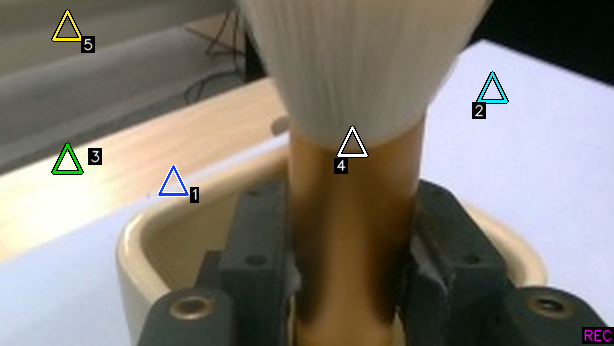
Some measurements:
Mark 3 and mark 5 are 1165 mm apart.
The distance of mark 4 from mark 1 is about 289 mm.
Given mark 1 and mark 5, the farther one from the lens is mark 5.
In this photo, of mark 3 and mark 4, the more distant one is mark 3.
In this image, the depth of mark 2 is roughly 466 mm.
